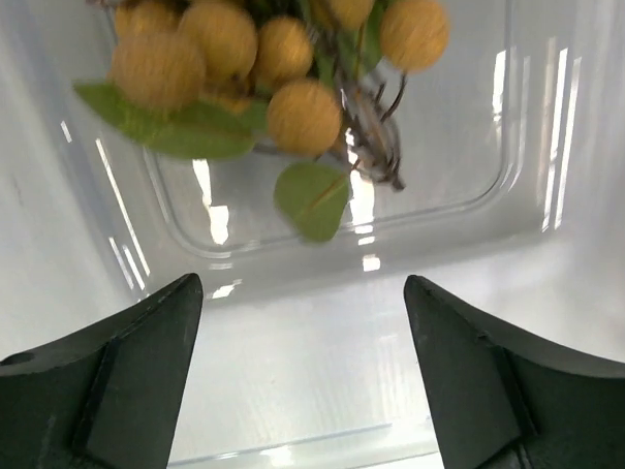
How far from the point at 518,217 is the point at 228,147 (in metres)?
0.169

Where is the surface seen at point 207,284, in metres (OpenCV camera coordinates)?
(-0.059, 0.028, 0.224)

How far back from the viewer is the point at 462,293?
9.53 inches

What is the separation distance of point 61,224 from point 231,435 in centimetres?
17.4

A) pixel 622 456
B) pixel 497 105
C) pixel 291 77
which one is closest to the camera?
pixel 622 456

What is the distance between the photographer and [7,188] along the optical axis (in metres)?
0.192

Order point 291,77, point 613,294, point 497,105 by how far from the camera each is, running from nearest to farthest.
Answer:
point 291,77
point 497,105
point 613,294

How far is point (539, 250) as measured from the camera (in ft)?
0.771

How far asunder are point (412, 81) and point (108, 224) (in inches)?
6.57

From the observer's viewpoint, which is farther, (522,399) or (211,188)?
(211,188)

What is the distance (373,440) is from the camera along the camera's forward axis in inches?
11.26

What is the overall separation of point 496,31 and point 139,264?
212 millimetres

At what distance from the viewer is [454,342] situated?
10.3cm

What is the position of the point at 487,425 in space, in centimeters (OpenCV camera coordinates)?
(3.7, 4.0, 8.4)

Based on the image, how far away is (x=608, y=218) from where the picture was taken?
9.08 inches

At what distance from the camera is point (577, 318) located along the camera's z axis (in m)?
0.258

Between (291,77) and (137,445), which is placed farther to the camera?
(291,77)

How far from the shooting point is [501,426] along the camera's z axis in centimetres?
7.8

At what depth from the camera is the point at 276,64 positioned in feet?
0.432

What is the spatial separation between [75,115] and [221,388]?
0.176 m

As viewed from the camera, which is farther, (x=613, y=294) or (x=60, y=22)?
(x=613, y=294)

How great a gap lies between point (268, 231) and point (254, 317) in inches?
2.17

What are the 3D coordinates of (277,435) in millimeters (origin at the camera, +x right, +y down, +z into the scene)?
(-24, 138, 275)
